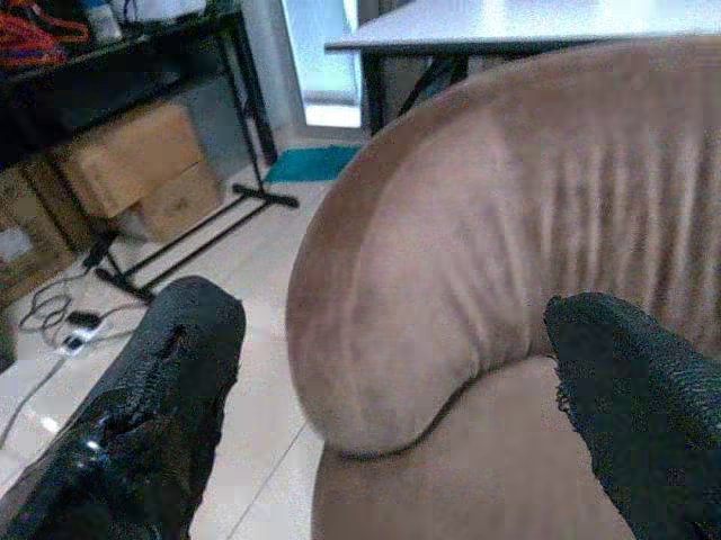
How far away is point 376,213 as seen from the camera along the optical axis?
47.9 centimetres

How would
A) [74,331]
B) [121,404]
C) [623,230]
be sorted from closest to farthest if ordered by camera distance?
[121,404] < [623,230] < [74,331]

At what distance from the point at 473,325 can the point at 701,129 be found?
32.5 cm

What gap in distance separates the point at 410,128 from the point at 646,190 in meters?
0.28

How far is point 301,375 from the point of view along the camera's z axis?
0.47 metres

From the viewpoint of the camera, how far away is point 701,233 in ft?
1.65

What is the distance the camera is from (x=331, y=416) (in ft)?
1.57

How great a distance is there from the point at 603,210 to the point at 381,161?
0.26m

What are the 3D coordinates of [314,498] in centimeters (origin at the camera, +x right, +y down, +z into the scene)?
(-5.4, 28.0, 54.6)

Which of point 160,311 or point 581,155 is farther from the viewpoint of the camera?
point 581,155

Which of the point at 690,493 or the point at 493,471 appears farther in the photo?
the point at 493,471

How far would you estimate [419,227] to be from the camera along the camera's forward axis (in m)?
0.49

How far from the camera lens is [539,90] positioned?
1.762 ft

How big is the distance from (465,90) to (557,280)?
26.0cm

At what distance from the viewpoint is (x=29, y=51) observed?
1127mm

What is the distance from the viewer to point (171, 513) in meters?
0.07

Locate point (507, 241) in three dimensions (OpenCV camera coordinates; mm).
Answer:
(174, -29, 538)

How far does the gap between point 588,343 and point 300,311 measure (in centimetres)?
39.6

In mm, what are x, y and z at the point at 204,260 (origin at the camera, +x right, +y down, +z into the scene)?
(-531, -19, 1554)

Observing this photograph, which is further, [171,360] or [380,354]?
[380,354]

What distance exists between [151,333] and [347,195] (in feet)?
1.43

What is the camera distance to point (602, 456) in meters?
0.08

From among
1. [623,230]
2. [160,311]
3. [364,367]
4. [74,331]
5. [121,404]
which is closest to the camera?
[121,404]
